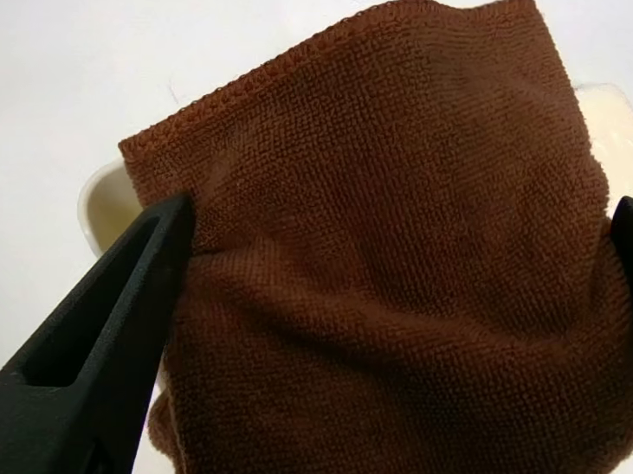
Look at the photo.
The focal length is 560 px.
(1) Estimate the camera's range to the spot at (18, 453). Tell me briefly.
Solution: Looks like 6.5 cm.
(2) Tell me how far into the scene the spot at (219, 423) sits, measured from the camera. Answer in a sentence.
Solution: The spot at (219, 423) sits about 9.8 cm away.
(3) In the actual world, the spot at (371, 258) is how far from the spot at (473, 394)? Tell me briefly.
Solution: roughly 2.9 cm
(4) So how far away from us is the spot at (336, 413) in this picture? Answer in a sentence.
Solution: I'd say 9.5 cm.
